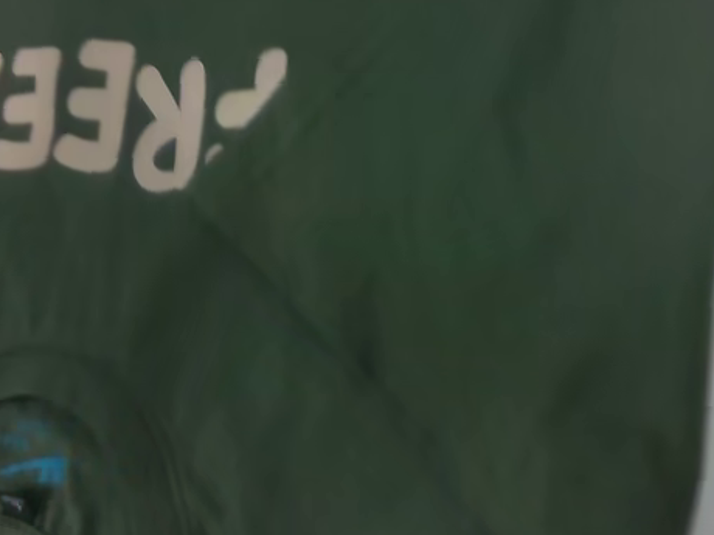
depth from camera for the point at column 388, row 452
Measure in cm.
about 29.0 cm

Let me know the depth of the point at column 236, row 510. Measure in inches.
about 12.3 in

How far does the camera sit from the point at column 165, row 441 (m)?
about 0.334 m

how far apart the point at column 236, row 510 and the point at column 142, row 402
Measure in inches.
about 2.3 in

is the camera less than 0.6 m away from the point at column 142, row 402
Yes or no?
yes

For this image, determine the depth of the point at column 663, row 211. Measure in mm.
about 266 mm

